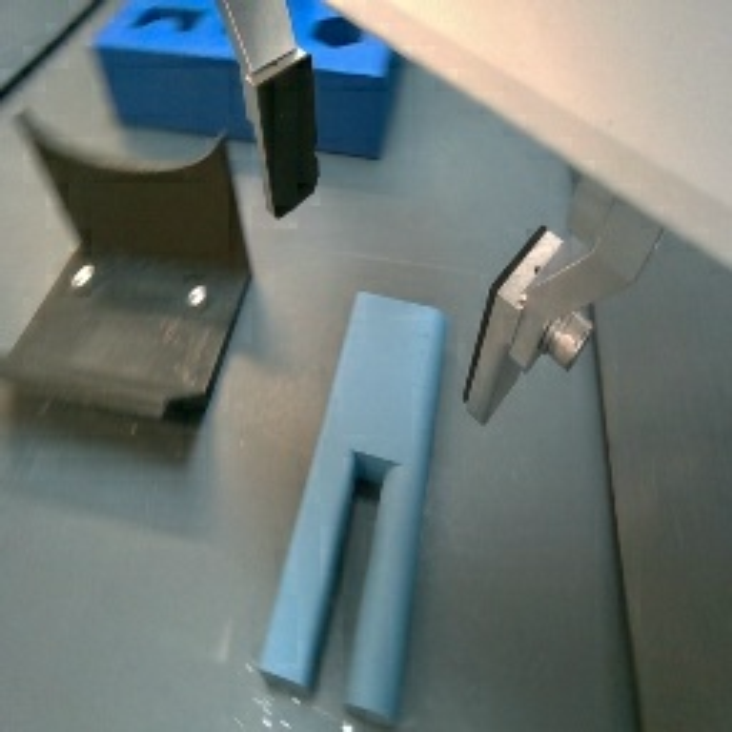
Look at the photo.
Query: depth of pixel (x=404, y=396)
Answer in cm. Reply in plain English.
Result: The camera is separated from pixel (x=404, y=396) by 21.8 cm.
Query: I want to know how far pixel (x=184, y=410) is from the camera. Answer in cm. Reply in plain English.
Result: Pixel (x=184, y=410) sits 24.1 cm from the camera.
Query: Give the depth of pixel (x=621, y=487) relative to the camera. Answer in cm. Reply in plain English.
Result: The z-distance from the camera to pixel (x=621, y=487) is 20.3 cm.
